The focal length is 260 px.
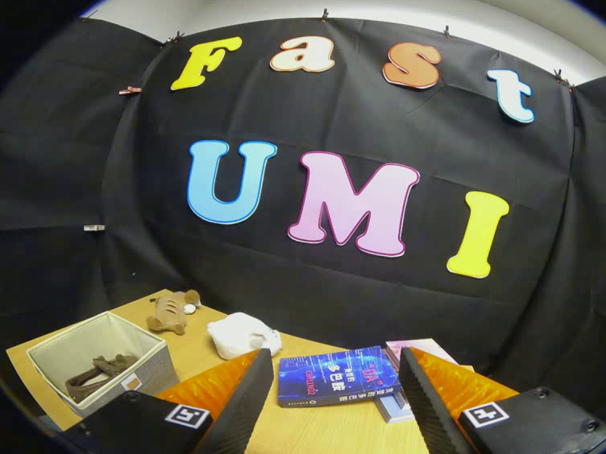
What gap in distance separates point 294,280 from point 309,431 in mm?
542

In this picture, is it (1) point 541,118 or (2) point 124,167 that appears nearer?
(1) point 541,118

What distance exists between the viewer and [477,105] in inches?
25.17

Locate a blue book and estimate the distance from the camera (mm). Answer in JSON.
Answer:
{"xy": [334, 377], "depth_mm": 489}

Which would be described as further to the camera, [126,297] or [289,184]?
[126,297]

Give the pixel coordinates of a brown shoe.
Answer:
(96, 372)

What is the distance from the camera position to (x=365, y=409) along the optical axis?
439 mm

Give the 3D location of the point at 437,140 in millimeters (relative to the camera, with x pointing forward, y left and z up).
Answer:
(692, -398, 314)

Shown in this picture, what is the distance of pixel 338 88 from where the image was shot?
0.761m

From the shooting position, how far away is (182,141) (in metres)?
0.932

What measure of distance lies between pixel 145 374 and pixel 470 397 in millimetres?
473

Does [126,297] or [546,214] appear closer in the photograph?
[546,214]

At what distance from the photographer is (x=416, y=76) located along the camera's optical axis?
0.690 metres

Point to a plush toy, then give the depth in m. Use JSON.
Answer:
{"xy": [172, 312], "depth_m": 0.697}

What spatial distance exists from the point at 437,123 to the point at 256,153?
1.930 ft

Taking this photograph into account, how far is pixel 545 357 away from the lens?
508mm

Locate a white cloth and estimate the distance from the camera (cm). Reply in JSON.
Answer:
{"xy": [242, 334], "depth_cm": 58.7}

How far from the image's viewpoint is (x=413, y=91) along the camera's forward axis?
2.284 feet

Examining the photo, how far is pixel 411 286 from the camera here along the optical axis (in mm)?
749

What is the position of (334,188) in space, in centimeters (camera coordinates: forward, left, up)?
(78.7, -9.3, 13.3)

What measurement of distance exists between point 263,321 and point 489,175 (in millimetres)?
952
